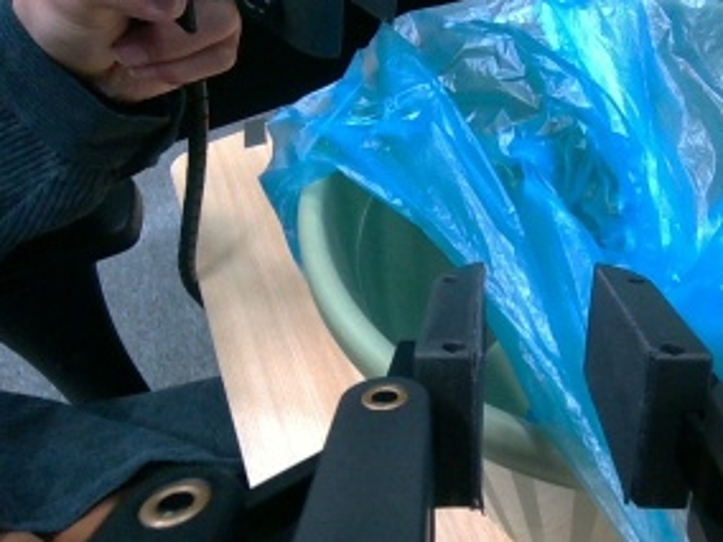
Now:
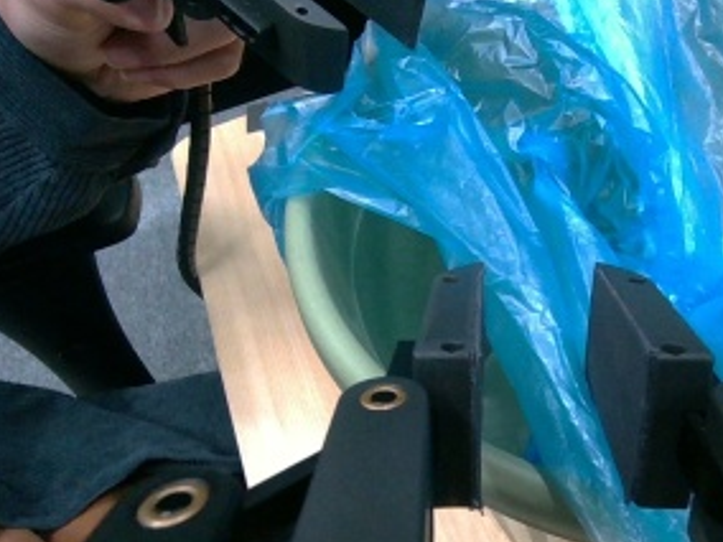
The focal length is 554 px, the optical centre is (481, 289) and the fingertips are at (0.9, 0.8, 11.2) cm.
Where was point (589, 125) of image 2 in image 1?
[572, 131]
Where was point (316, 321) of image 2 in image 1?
[330, 304]
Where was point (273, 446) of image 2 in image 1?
[273, 444]
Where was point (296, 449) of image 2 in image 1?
[296, 448]
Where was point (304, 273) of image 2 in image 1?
[317, 263]
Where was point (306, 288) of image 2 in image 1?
[321, 277]
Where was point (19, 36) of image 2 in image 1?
[37, 40]
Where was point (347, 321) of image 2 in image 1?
[356, 304]
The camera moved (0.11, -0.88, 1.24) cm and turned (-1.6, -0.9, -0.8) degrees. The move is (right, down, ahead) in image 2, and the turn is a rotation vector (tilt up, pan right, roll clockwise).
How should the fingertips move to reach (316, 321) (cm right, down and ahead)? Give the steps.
Match in image 1: (330, 304)
Lens distortion: small
With the camera's turn undone = (330, 304) rotated by (1.6, 0.9, 0.8) degrees = (339, 286)
Parallax in y = 286 − 321 = -35 px
Pixels from centre = 286 − 289 = -3 px
Depth = (focal length × move down − pixels from centre × move ahead) / parallax = (554 × (-0.88) − (-3) × 1.24) / (-35) = (-487.52 − (-3.72)) / (-35) = -483.8 / (-35) = 13.8 cm
Right of the camera = (x − centre x) × depth / focal length = (316 − 481) × 13.8 / 554 = -4.1 cm
Down from the camera = (y − centre y) × depth / focal length = (321 − 289) × 13.8 / 554 = 0.8 cm
Offset = (right, down, depth) − fingertips = (-4.1, 0.8, 13.8) − (0.9, 0.8, 11.2) = (-5.0, 0.0, 2.6) cm
Between the fingers? no
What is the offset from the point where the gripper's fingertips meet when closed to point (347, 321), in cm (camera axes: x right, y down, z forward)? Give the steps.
Match in image 1: (356, 304)
Lens distortion: small
With the camera's turn undone = (356, 304) rotated by (1.6, 0.9, 0.8) degrees = (365, 287)
Parallax in y = 287 − 321 = -34 px
Pixels from centre = 287 − 289 = -2 px
Depth = (focal length × move down − pixels from centre × move ahead) / parallax = (554 × (-0.88) − (-2) × 1.24) / (-34) = (-487.52 − (-2.48)) / (-34) = -485.04 / (-34) = 14.3 cm
Right of the camera = (x − centre x) × depth / focal length = (347 − 481) × 14.3 / 554 = -3.5 cm
Down from the camera = (y − centre y) × depth / focal length = (321 − 289) × 14.3 / 554 = 0.8 cm
Offset = (right, down, depth) − fingertips = (-3.5, 0.8, 14.3) − (0.9, 0.8, 11.2) = (-4.4, 0.0, 3.1) cm
Between the fingers? no
